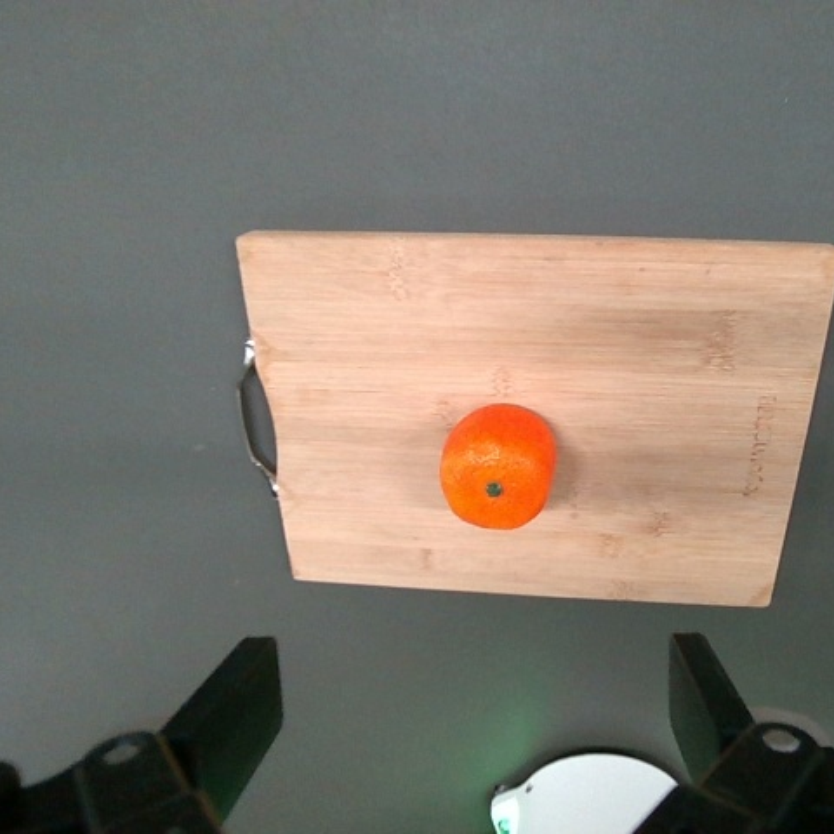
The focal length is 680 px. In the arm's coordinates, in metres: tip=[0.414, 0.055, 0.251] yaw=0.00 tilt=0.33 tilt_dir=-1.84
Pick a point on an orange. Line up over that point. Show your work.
Orange: pixel (501, 450)
Spot straight below the gripper: (540, 362)
Error right in the image ≈ -0.018 m
Error up in the image ≈ -0.035 m
Image right, in the arm's axes = (cos(yaw), sin(yaw)) = (cos(0.00), sin(0.00)) = (1.000, 0.000)
Image up, in the arm's axes = (-sin(yaw), cos(yaw)) = (0.000, 1.000)
Move = error right * image right + error up * image up = -0.018 * (1.000, 0.000) + (-0.035) * (0.000, 1.000) = (-0.018, -0.035) m
New position = tip + move = (0.414, 0.055) + (-0.018, -0.035) = (0.396, 0.020) m
Length of the move = sqrt((-0.018)^2 + (-0.035)^2) = 0.039 m
Lined up before moving (within 0.02 m)? 0.039 >= 0.02, so no
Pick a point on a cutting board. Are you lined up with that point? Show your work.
Cutting board: pixel (666, 355)
Spot straight below the gripper: (540, 362)
Error right in the image ≈ 0.072 m
Error up in the image ≈ 0.005 m
Image right, in the arm's axes = (cos(yaw), sin(yaw)) = (cos(0.00), sin(0.00)) = (1.000, 0.000)
Image up, in the arm's axes = (-sin(yaw), cos(yaw)) = (0.000, 1.000)
Move = error right * image right + error up * image up = 0.072 * (1.000, 0.000) + 0.005 * (0.000, 1.000) = (0.072, 0.005) m
New position = tip + move = (0.414, 0.055) + (0.072, 0.005) = (0.486, 0.060) m
Length of the move = sqrt(0.072^2 + 0.005^2) = 0.072 m
Lined up (within 0.02 m)? 0.072 >= 0.02, so no
